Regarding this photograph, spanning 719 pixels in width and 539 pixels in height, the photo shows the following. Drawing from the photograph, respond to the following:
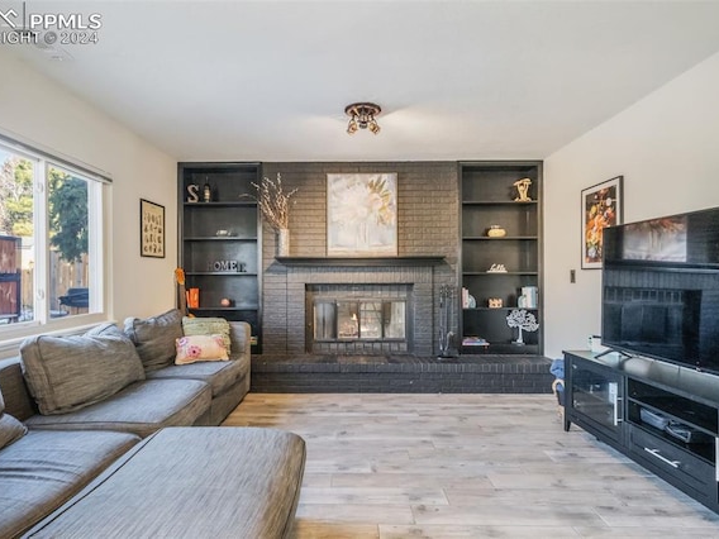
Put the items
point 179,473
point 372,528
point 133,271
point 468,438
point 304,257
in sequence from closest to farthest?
1. point 179,473
2. point 372,528
3. point 468,438
4. point 133,271
5. point 304,257

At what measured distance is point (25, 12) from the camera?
1.75m

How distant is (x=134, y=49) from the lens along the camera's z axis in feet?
6.72

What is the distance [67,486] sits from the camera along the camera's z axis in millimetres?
1292

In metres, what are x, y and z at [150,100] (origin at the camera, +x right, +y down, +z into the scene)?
(-1.52, -1.23, 2.66)

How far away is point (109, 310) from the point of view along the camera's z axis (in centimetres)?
298

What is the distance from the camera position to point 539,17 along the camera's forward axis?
1863mm

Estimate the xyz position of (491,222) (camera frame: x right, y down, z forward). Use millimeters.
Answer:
(1564, -563, 4481)

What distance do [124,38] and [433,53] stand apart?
5.54 ft

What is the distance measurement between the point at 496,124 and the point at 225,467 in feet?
10.4

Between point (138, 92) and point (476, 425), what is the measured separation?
136 inches

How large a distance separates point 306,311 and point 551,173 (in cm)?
307

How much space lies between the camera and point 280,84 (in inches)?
96.7

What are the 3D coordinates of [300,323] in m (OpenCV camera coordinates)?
(-0.66, 0.60, 4.17)

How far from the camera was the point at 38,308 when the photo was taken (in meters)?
2.36

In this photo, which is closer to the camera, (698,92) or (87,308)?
(698,92)

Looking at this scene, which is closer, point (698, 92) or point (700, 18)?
point (700, 18)

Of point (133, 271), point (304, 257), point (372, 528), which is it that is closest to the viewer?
point (372, 528)

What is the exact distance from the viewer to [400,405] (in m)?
3.33

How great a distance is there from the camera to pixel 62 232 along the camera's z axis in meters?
2.60

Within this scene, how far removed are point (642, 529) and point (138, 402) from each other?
259 centimetres

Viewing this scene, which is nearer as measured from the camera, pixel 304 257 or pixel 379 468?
pixel 379 468

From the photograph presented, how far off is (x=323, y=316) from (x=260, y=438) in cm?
264
